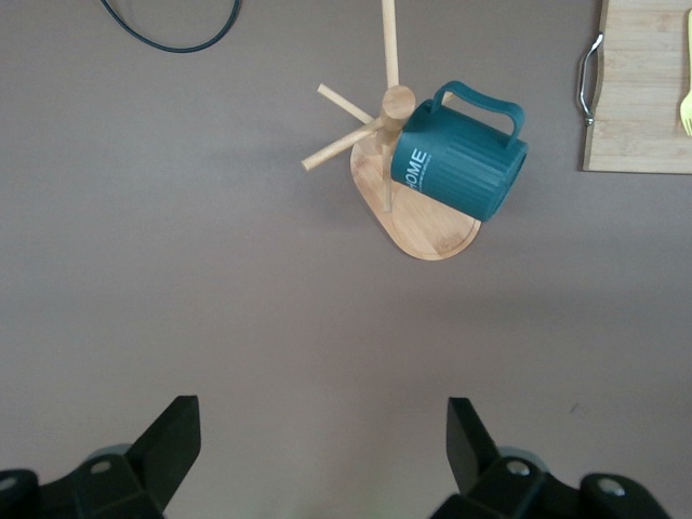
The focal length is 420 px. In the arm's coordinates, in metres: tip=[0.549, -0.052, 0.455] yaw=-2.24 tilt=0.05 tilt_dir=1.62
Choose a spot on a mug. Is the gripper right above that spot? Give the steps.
Mug: at (450, 157)
Going straight down, the gripper lands at: (355, 267)
Error right in the picture ~ 0.090 m
Error up in the picture ~ 0.126 m
Picture right, in the arm's axes = (cos(yaw), sin(yaw)) = (cos(-2.24), sin(-2.24)) = (-0.620, -0.784)
Picture up, in the arm's axes = (-sin(yaw), cos(yaw)) = (0.784, -0.620)
Move = error right * picture right + error up * picture up = 0.090 * (-0.620, -0.784) + 0.126 * (0.784, -0.620) = (0.043, -0.149) m
Goal = tip + move = (0.549, -0.052) + (0.043, -0.149) = (0.592, -0.201) m
Length of the move = sqrt(0.043**2 + (-0.149)**2) = 0.155 m
Lined up (within 0.02 m)? 0.155 >= 0.02, so no
